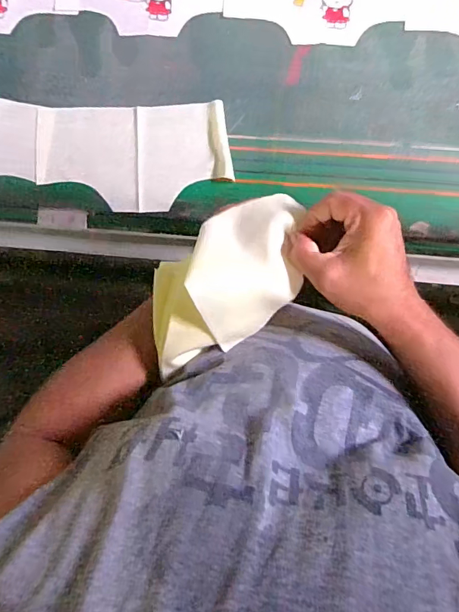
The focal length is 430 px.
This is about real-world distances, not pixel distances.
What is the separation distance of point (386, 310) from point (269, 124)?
36.3 cm

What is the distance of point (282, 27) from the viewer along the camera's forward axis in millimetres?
581

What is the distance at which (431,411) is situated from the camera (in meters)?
0.411

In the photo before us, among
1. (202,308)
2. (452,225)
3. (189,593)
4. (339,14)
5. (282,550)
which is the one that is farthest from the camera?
(452,225)

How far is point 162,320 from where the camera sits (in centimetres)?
39.9

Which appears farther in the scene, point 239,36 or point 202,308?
point 239,36

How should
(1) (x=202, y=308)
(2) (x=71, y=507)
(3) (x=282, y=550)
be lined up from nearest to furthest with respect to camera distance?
(3) (x=282, y=550) < (2) (x=71, y=507) < (1) (x=202, y=308)

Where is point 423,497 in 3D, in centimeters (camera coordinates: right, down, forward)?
(12.8, 12.6, 29.1)

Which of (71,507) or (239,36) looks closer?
(71,507)

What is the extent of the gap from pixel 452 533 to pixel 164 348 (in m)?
0.258

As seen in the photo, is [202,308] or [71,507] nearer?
[71,507]

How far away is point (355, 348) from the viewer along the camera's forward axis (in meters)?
0.442

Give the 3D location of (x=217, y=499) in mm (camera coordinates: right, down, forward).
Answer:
(-7, 122, 278)

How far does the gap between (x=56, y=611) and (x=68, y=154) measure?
0.569m

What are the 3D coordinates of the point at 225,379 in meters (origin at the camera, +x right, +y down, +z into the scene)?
(-0.004, 0.066, 0.390)

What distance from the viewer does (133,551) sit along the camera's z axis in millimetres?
251

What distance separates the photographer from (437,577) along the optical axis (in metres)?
0.249

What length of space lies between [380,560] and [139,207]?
0.512 meters

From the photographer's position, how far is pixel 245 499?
0.922 feet

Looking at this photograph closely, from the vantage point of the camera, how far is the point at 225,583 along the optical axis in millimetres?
236

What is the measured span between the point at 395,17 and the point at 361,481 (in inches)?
23.72

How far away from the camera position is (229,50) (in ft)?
1.945

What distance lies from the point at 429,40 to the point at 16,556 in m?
0.722
